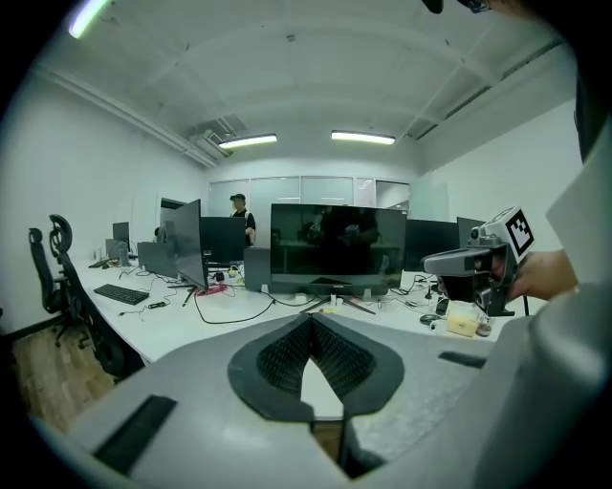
What depth does the camera see pixel x=390, y=251 at? Answer: Approx. 0.61 m
How do pixel x=437, y=203 and pixel x=256, y=154 compare, which is closer to the camera? Answer: Pixel x=437, y=203
Where along the depth axis is pixel x=271, y=185, counting from the camera? Answer: Approx. 3.14 m
Tell me the distance between the camera and pixel x=339, y=185. Answer: Approx. 3.05 m
What's the distance to pixel x=211, y=214 from the camera position? Answer: Approx. 3.26 m
How far back from the lens is pixel x=404, y=127? Answer: Approx. 2.39 m
Distance of pixel x=390, y=251 relative to pixel x=271, y=185? Answer: Approx. 3.11 m
